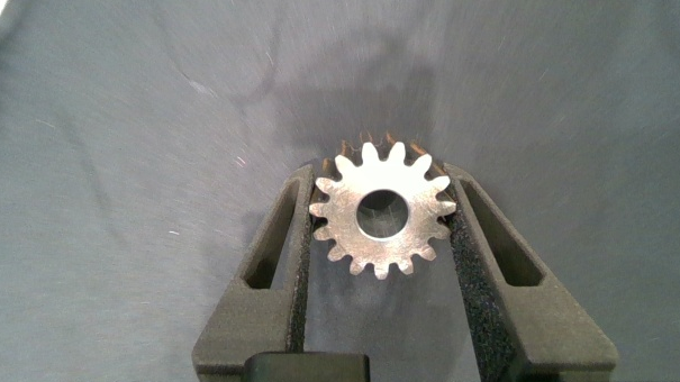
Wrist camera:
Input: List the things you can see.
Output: A metal gear, two dark gripper fingers, a grey surface
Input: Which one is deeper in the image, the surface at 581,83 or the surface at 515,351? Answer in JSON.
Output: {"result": "surface at 581,83"}
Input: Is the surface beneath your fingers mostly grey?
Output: Yes, the surface is mostly grey.
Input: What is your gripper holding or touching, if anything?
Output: A silvery metal gear
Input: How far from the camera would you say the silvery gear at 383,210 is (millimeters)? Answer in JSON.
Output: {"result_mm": 117}
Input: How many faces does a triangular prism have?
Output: A triangular prism has five faces.
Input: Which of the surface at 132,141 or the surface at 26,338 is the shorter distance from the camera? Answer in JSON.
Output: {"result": "surface at 132,141"}
